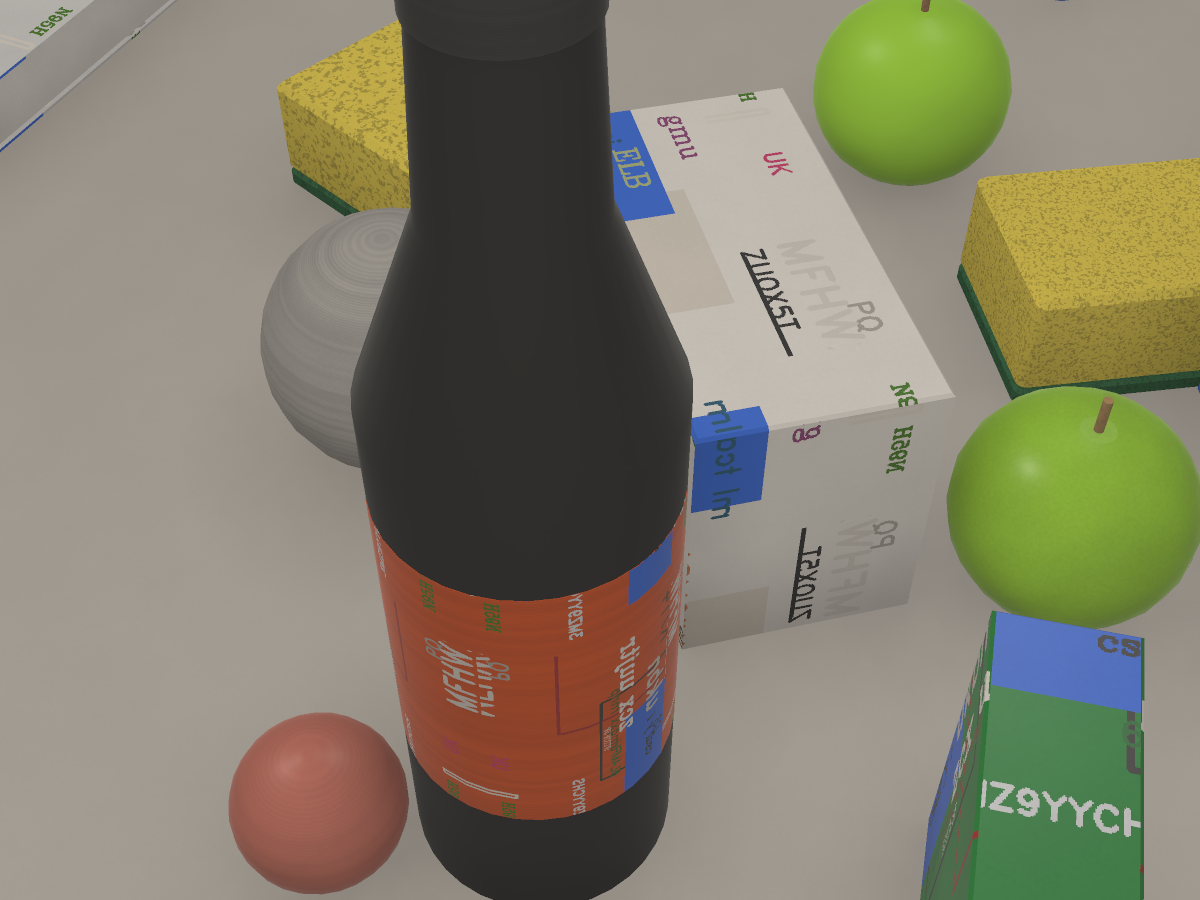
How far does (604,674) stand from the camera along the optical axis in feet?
0.97

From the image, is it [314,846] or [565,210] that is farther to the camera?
[314,846]

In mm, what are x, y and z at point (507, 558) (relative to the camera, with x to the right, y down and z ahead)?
(-16, 18, 264)

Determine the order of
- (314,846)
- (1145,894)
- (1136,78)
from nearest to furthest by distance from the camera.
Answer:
1. (314,846)
2. (1145,894)
3. (1136,78)

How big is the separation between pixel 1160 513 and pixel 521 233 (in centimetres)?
20.7

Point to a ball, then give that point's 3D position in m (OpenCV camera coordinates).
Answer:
(318, 803), at (-0.060, 0.075, 0.334)

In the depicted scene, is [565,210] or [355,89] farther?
[355,89]

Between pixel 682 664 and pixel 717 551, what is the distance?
0.04 metres

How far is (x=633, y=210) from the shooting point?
40.1 cm

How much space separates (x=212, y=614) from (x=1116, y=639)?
0.751 feet

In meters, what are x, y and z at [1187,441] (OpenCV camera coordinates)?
(0.170, -0.002, 0.455)

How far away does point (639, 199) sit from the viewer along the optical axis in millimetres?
404

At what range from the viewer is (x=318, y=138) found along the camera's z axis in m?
0.51

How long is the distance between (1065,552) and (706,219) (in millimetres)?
120

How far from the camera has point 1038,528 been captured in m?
0.37

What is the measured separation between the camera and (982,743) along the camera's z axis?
0.953 feet

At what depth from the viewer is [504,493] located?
0.833 ft

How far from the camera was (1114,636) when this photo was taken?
0.31m
